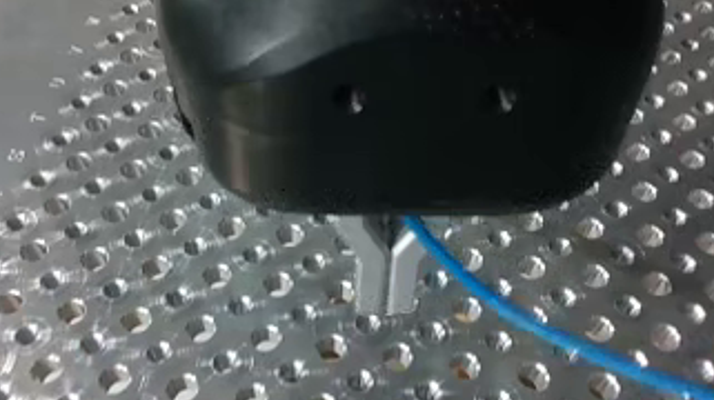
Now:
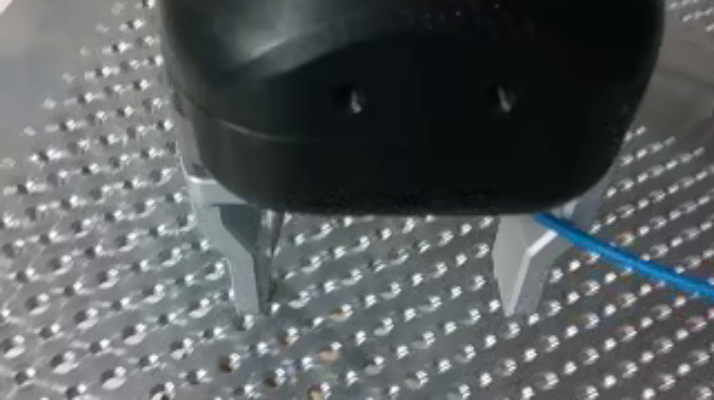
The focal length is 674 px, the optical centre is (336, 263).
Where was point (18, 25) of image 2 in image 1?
out of view
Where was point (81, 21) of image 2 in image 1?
out of view
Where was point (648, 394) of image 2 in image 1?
out of view
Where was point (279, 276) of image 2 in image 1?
hidden
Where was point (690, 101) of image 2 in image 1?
out of view
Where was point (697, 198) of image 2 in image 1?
out of view
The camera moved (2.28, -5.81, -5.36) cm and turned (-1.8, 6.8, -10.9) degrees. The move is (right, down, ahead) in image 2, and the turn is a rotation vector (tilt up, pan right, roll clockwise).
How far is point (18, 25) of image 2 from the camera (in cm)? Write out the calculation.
In image 1: out of view, so can't triangulate
Depth by eye ≈ 34.8 cm
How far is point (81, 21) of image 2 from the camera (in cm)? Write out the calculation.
In image 1: out of view, so can't triangulate
Depth by eye ≈ 35.9 cm
